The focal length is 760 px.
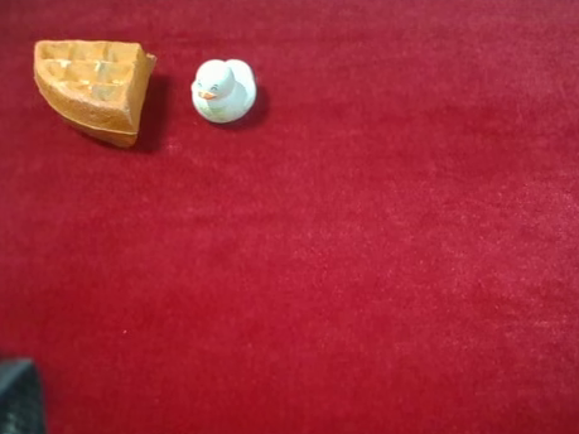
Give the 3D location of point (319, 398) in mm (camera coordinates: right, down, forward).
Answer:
(16, 96, 405)

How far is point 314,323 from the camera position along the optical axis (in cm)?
43.5

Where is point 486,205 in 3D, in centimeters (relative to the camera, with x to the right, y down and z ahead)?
(12.8, -0.8, 49.2)

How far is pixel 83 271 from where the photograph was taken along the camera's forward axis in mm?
463

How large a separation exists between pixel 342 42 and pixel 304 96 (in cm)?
7.2

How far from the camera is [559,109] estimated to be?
55.0cm

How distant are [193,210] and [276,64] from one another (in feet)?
0.517

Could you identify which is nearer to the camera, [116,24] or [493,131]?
[493,131]

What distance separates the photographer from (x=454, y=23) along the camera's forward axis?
2.040ft

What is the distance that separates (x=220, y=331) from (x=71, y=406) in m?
0.087

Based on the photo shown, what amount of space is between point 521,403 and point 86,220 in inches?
11.18

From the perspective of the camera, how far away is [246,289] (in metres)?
0.452

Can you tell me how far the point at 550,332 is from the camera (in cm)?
42.8

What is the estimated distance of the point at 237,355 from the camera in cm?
42.3

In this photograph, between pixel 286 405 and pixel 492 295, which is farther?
pixel 492 295

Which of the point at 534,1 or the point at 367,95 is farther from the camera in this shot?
the point at 534,1

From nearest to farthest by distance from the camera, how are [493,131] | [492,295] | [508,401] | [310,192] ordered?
[508,401], [492,295], [310,192], [493,131]

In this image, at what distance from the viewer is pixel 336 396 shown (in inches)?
15.95

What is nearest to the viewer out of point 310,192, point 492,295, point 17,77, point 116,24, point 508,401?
point 508,401

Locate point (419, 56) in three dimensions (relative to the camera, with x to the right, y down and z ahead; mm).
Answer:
(102, -126, 594)

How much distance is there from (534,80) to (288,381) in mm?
312

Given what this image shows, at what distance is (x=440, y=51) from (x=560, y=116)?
11.0 centimetres

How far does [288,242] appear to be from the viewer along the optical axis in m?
0.474
